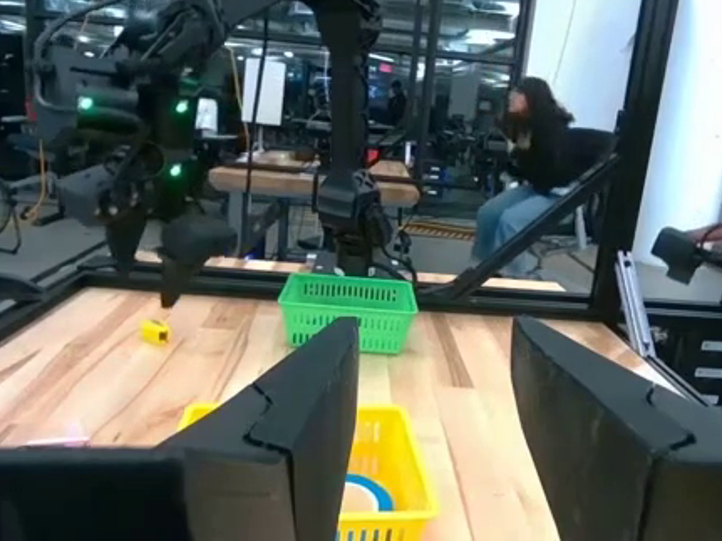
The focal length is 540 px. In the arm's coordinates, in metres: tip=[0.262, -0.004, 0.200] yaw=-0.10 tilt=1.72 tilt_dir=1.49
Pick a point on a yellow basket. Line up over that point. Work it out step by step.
Yellow basket: at (387, 458)
Going straight down, the gripper lands: below the picture
Offset right in the picture ≈ 0.004 m
Offset up in the picture ≈ 0.245 m
Picture right, in the arm's axes = (cos(yaw), sin(yaw)) = (cos(-0.10), sin(-0.10)) = (0.995, -0.100)
Picture up, in the arm's axes = (-sin(yaw), cos(yaw)) = (0.100, 0.995)
Move = offset right × picture right + offset up × picture up = 0.004 × (0.995, -0.100) + 0.245 × (0.100, 0.995) = (0.028, 0.243) m
Target = tip + move = (0.262, -0.004) + (0.028, 0.243) = (0.290, 0.239) m
Distance to move = √(0.028² + 0.243²) = 0.245 m
Lined up to begin with (within 0.02 m)? 0.245 ≥ 0.02, so no
